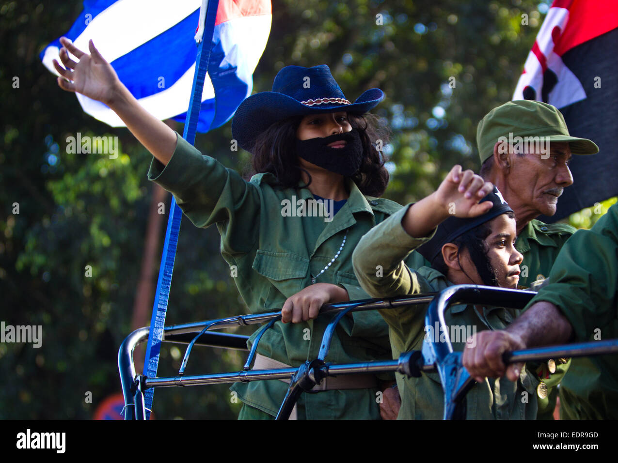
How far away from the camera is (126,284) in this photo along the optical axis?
904 cm

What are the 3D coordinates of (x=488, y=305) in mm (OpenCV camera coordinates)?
(483, 199, 2153)

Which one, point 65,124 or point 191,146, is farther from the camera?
point 65,124

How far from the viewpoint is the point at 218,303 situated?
31.1 feet

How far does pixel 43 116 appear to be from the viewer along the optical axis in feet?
31.1

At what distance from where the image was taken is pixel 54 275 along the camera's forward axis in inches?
357

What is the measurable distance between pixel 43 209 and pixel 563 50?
21.4 ft

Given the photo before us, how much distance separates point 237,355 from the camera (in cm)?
981

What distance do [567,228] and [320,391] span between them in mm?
1473

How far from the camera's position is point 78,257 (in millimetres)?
8425

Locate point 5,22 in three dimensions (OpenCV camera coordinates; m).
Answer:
(-3.48, -2.40, 9.19)

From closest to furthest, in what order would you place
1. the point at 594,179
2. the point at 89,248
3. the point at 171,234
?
the point at 171,234 < the point at 594,179 < the point at 89,248

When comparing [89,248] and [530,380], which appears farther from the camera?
[89,248]

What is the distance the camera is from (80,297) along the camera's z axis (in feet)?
30.0

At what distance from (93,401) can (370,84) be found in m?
5.30

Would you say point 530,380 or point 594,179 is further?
point 594,179

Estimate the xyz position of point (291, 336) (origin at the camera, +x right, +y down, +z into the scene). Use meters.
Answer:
(-0.06, 0.36, 2.74)

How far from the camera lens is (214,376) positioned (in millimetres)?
2369

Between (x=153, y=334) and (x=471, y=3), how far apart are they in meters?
7.66

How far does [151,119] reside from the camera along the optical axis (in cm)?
267

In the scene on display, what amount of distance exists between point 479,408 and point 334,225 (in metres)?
0.91

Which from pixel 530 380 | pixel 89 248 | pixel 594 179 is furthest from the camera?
pixel 89 248
